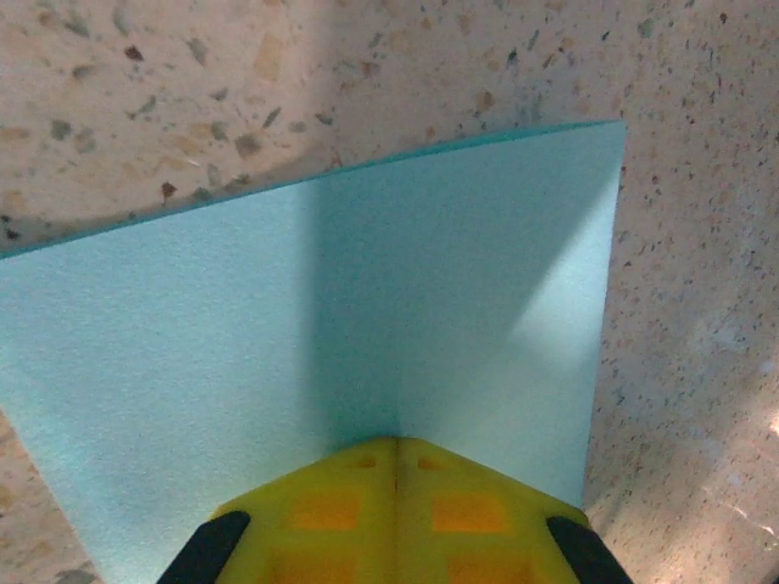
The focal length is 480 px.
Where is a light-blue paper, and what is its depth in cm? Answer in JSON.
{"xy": [192, 353], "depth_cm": 6.6}
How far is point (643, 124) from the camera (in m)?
0.102
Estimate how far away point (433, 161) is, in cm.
7.5
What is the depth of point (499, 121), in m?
0.082
